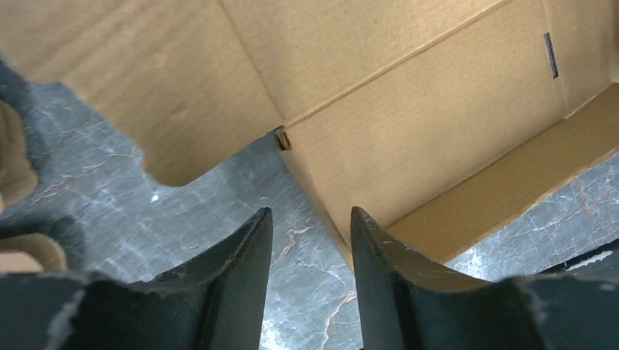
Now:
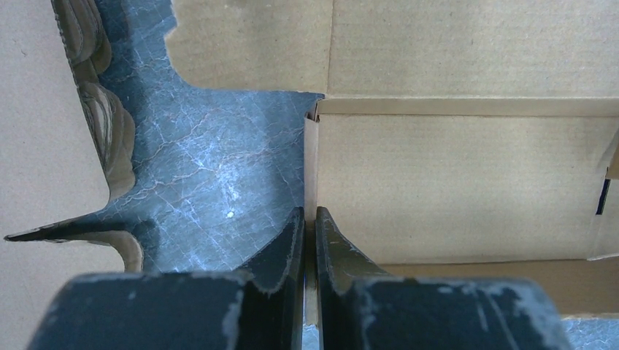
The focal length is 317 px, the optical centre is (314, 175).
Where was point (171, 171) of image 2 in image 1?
[78, 163]
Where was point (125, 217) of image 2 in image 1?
[38, 217]
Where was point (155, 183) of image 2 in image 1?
[64, 177]
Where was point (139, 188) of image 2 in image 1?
[45, 185]
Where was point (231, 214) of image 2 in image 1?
[155, 197]
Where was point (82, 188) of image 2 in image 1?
out of view
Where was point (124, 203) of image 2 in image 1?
[32, 203]
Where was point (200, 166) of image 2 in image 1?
[111, 153]
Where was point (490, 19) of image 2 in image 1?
out of view
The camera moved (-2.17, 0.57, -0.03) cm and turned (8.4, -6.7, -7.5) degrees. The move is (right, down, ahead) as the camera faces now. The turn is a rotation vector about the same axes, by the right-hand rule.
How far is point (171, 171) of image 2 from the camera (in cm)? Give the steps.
In image 1: (78, 163)
Lens distortion: small
Corrected for the turn = (78, 163) rotated by (-8.4, 6.7, 7.5) degrees = (132, 182)
Disparity in x = 132 - 171 = -39 px
Pixels from centre = 132 - 314 = -182 px
Depth = (focal length * move right - pixels from centre * move ahead) / disparity = (317 * (-2.17) - (-182) * (-0.03)) / (-39) = (-687.89 - 5.46) / (-39) = -693.35 / (-39) = 17.8 cm
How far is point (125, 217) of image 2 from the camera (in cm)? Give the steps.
In image 1: (38, 217)
Lens distortion: small
Corrected for the turn = (38, 217) rotated by (-8.4, 6.7, 7.5) degrees = (87, 227)
Disparity in x = 87 - 125 = -38 px
Pixels from centre = 87 - 314 = -227 px
Depth = (focal length * move right - pixels from centre * move ahead) / disparity = (317 * (-2.17) - (-227) * (-0.03)) / (-38) = (-687.89 - 6.81) / (-38) = -694.7 / (-38) = 18.3 cm
